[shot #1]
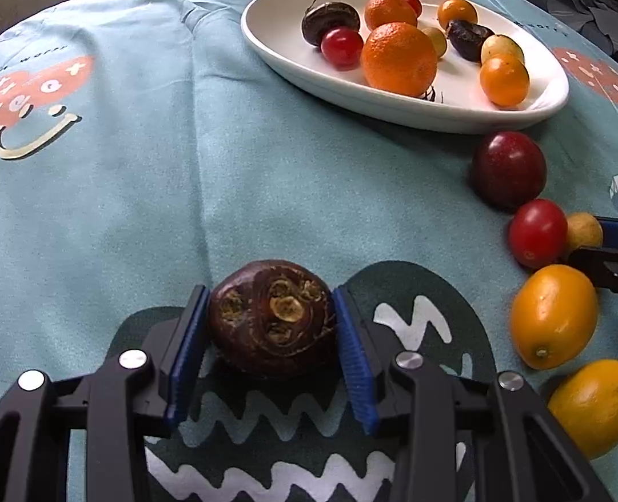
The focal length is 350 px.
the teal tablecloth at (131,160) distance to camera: 0.165 m
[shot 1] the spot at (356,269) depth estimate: 0.141 m
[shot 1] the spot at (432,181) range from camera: 0.167 m
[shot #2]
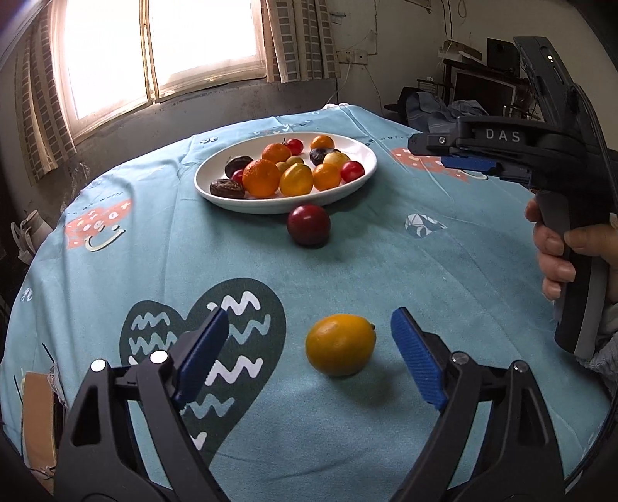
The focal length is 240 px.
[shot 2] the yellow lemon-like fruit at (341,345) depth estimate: 0.119 m
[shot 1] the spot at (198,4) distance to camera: 0.270 m
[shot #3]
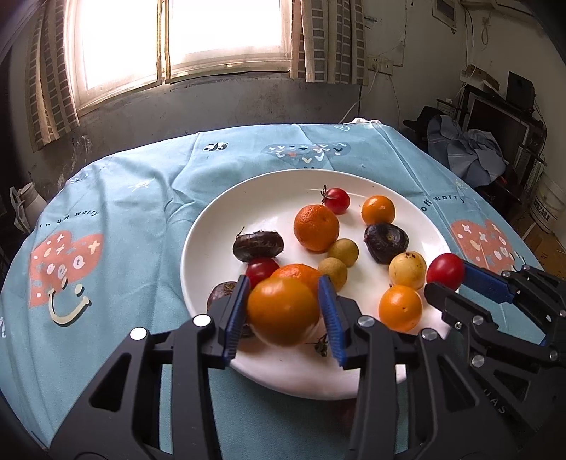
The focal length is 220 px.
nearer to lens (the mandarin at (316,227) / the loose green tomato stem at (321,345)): The loose green tomato stem
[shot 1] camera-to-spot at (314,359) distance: 0.109 m
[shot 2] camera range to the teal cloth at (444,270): 0.185 m
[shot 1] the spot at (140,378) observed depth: 0.072 m
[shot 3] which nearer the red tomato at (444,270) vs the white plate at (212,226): The red tomato
